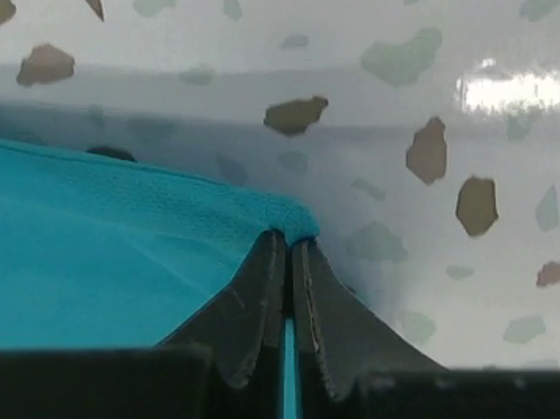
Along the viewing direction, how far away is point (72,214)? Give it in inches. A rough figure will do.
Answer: 9 in, roughly.
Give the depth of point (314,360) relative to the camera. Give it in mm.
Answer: That's 76 mm.
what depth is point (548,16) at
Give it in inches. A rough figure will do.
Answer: The camera is 6 in from point (548,16).
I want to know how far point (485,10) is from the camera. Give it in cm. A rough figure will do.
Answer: The depth is 15 cm.
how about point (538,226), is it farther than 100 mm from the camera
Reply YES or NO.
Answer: YES
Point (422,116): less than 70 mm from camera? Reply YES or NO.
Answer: NO
